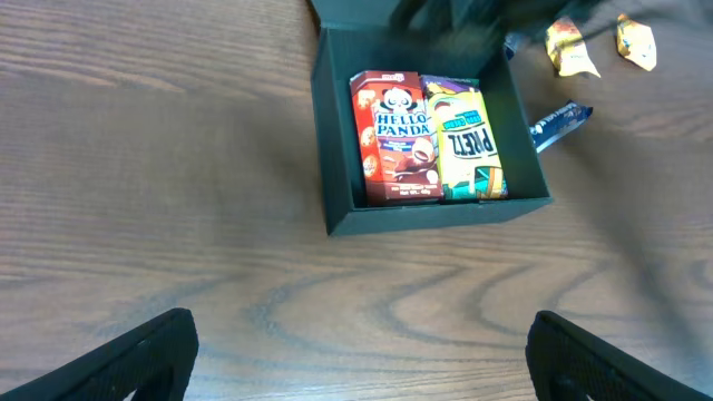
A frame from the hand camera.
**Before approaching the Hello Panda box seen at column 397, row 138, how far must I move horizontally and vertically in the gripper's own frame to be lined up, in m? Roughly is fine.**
Aligning the claw with the Hello Panda box seen at column 397, row 138 in gripper coordinates takes 0.04 metres right and 0.03 metres down.

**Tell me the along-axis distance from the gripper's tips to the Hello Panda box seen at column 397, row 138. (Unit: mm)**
The Hello Panda box seen at column 397, row 138 is 271 millimetres ahead.

